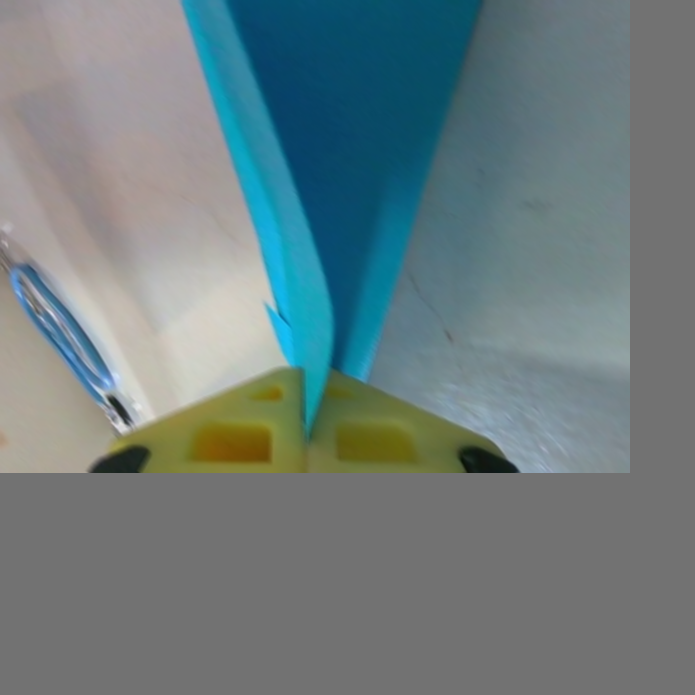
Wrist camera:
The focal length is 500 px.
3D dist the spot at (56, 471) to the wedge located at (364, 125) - 76.8 centimeters
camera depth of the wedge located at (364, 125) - 9.7 centimeters
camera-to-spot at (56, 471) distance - 68.1 centimeters
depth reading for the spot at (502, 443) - 13.3 centimeters
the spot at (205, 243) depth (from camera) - 19.1 centimeters
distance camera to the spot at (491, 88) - 8.4 centimeters
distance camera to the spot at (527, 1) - 7.3 centimeters
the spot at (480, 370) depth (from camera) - 12.3 centimeters
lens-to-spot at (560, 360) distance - 10.5 centimeters
